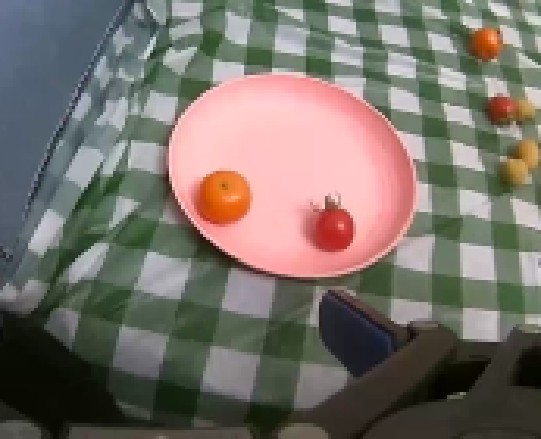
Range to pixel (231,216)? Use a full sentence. The estimated depth of pixel (231,216) from the camera is 34.3 cm.
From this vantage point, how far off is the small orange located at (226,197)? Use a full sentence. Relative to the camera, the small orange located at (226,197) sits at a depth of 33.9 cm.
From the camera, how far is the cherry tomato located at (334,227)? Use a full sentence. Judging by eye, the cherry tomato located at (334,227) is 34.9 cm from the camera.
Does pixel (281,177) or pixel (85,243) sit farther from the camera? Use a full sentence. When pixel (281,177) and pixel (85,243) are compared by camera distance, the farther is pixel (281,177).
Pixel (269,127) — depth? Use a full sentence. In camera coordinates, pixel (269,127) has a depth of 41.0 cm.
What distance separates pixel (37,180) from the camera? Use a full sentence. Judging by eye, pixel (37,180) is 30.7 cm from the camera.
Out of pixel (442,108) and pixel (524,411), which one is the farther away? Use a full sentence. Depth comparison of pixel (442,108) and pixel (524,411): the farther is pixel (442,108).
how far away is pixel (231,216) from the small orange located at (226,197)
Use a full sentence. A straight line from the small orange located at (226,197) to pixel (231,216) would be 1.4 cm long.
